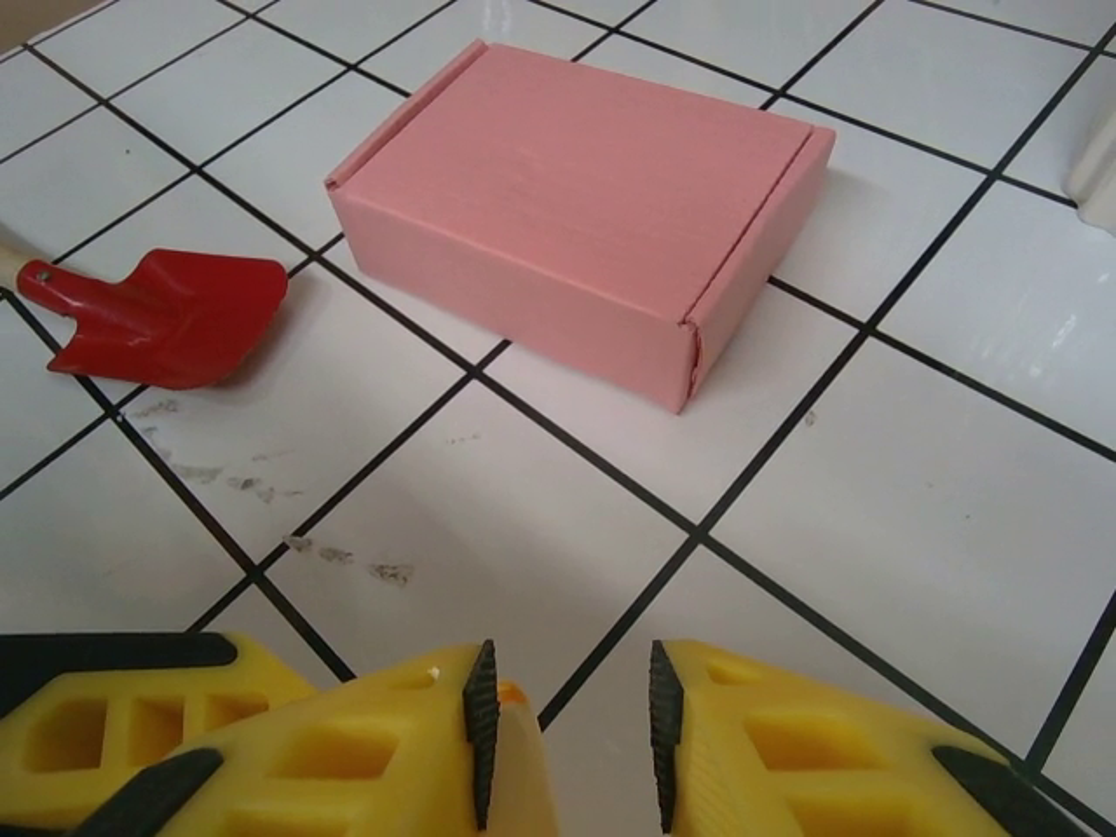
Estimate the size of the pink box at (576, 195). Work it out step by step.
Actual size ≈ 15.5 cm
Endpoints: (393, 117), (766, 277)
Size in pixels = √((766 - 393)² + (277 - 117)²) = 406 px
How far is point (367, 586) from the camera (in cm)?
21.3
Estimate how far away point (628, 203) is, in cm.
22.9
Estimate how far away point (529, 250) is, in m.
0.223
